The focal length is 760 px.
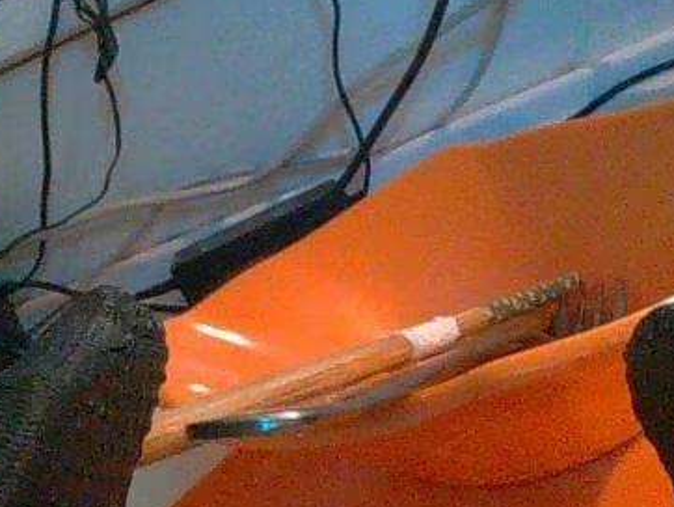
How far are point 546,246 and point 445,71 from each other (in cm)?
29.4

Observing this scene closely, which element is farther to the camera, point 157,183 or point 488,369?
point 157,183

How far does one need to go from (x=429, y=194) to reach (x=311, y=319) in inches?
2.87

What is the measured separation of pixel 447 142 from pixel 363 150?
75 mm

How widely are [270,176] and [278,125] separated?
3.7 cm

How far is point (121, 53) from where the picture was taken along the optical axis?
53.8cm

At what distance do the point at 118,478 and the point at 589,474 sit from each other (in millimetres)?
143

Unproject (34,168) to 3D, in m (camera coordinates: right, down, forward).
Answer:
(-0.225, -0.063, 0.565)

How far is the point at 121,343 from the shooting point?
8.9 cm

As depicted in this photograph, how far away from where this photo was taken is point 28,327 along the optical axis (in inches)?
22.57

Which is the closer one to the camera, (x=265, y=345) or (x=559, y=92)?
(x=265, y=345)

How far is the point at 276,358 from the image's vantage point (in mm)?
268

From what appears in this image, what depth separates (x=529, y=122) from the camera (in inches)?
21.20

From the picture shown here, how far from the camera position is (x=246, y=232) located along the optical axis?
51.9 cm

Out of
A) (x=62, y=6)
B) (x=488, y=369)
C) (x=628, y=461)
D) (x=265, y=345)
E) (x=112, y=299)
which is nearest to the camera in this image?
(x=112, y=299)

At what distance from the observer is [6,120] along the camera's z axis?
1.824ft

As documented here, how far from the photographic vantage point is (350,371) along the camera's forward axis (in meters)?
0.183

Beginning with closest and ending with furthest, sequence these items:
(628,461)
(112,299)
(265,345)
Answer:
(112,299) < (628,461) < (265,345)

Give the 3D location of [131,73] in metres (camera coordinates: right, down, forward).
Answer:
(-0.145, -0.127, 0.542)

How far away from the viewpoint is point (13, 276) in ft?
1.903

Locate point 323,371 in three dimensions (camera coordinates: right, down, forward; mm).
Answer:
(-3, 28, 180)

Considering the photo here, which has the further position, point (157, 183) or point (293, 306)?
point (157, 183)

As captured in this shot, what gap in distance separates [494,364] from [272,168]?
0.439 meters
